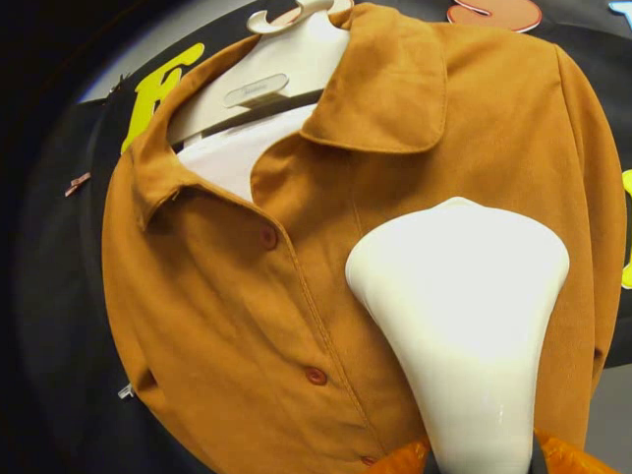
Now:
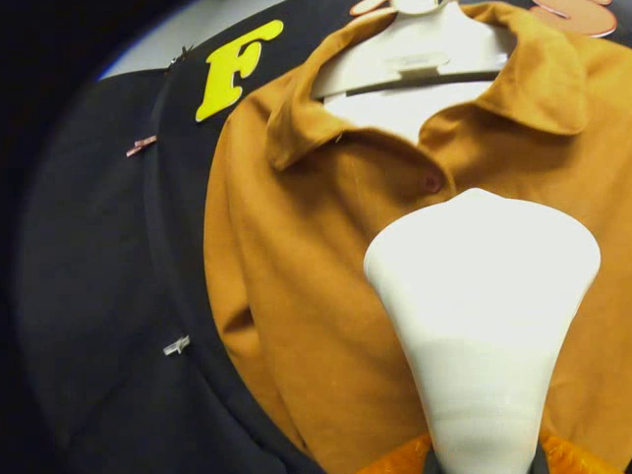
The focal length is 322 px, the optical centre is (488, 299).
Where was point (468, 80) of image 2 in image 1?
[311, 101]
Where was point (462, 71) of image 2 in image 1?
[308, 90]
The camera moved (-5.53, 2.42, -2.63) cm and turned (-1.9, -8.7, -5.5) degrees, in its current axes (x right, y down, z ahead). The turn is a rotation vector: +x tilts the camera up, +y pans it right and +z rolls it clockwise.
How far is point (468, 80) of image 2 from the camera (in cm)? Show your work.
Same point in image 1: (311, 101)
Lens distortion: too large to triangulate
Estimated depth ≈ 16.0 cm
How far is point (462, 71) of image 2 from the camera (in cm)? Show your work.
Same point in image 1: (308, 90)
Lens distortion: too large to triangulate
Estimated depth ≈ 15.6 cm
